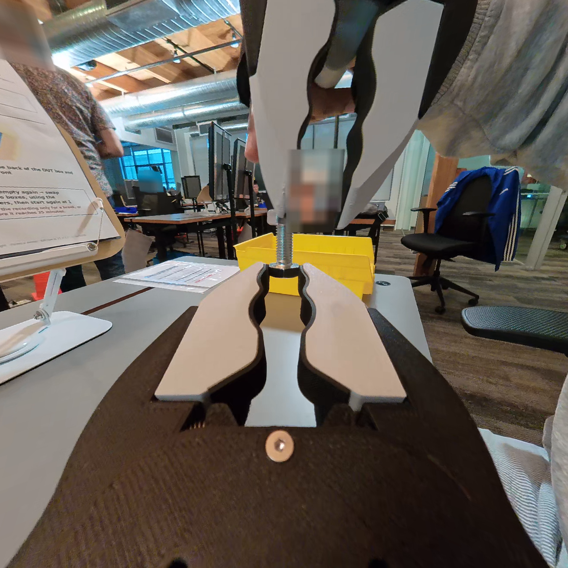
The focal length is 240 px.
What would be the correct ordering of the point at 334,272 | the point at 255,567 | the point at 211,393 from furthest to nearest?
the point at 334,272
the point at 211,393
the point at 255,567

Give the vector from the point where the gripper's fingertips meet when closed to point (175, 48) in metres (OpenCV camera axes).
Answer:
(-1.893, -4.113, 4.030)

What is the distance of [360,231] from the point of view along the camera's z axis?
495.3 cm

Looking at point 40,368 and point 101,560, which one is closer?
point 101,560

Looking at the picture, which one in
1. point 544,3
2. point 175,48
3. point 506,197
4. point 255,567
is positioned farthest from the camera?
point 175,48

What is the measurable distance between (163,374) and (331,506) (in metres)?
0.05

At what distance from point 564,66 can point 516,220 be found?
220.8cm

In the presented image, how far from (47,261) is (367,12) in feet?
1.31

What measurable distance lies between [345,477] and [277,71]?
131 mm

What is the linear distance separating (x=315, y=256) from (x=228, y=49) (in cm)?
579.1

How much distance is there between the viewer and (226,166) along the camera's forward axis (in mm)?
1140

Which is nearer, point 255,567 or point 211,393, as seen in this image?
point 255,567

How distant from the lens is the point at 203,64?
15.858 ft

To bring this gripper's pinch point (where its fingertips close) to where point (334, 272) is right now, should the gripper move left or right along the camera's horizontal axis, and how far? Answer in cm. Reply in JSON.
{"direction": "right", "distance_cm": 9.9}

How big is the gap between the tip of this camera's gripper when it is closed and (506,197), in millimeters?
2319

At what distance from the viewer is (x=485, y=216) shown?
1768 millimetres

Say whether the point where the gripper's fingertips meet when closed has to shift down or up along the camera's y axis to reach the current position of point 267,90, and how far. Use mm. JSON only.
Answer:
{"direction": "up", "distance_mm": 68}

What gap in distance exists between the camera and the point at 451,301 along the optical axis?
86.24 inches

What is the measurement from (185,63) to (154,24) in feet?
9.80

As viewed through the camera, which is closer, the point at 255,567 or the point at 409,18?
the point at 255,567

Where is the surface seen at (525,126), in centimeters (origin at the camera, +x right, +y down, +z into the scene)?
(21.0, -13.7, 20.7)

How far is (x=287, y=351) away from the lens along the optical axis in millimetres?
336

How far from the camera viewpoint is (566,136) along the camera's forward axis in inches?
8.24

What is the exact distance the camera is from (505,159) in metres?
0.25

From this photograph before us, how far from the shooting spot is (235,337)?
0.08 m

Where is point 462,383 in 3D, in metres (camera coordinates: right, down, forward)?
(0.942, 0.526, 1.255)

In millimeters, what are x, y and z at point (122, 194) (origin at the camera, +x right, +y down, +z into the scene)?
(-3167, -1750, 4659)
